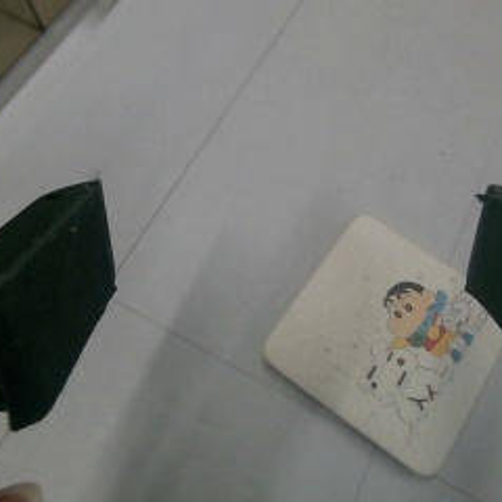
> Quick check: the card wider than 10 cm?
no
> depth of the card
Tell me briefly.
About 13.6 cm from the camera.
